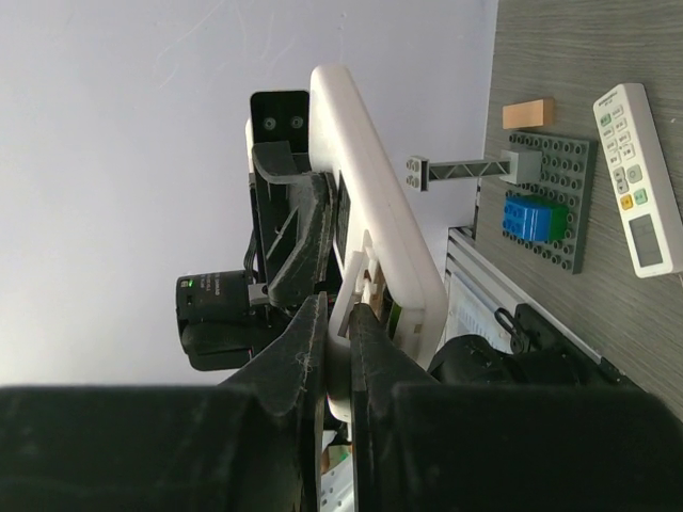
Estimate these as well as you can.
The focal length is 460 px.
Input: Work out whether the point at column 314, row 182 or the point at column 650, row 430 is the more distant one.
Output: the point at column 314, row 182
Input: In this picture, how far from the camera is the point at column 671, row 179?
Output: 33.6cm
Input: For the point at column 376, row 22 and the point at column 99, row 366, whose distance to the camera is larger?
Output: the point at column 99, row 366
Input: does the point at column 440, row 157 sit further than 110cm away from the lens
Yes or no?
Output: no
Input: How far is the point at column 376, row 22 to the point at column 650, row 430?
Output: 63.2cm
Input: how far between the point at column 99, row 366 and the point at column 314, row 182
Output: 67.6cm
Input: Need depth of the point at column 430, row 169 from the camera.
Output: 45.2cm
